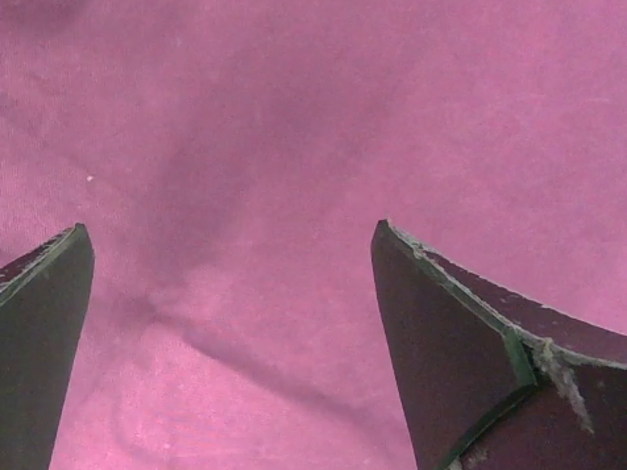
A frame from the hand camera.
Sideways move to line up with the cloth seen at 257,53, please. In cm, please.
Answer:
I'd say 0.9 centimeters right.
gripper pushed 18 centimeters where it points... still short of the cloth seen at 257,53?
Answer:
no
